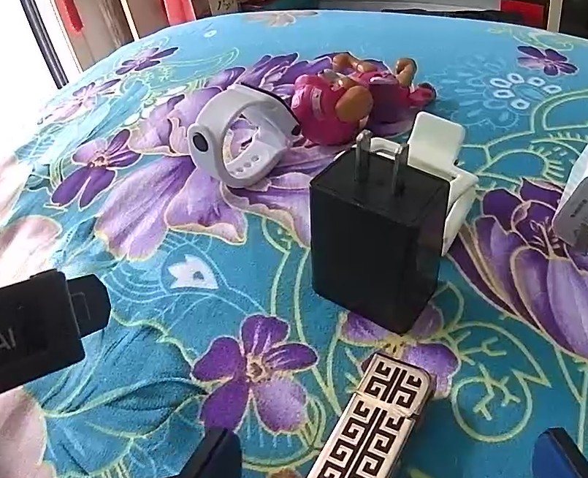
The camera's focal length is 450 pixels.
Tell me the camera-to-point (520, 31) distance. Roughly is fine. 30 centimeters
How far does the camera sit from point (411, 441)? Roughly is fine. 12 centimeters
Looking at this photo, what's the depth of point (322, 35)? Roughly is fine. 36 centimeters
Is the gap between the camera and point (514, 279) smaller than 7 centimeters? no
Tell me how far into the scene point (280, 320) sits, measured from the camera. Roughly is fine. 16 centimeters
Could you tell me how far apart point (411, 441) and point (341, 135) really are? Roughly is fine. 16 centimeters
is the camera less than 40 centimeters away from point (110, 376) yes
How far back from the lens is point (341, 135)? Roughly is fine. 24 centimeters
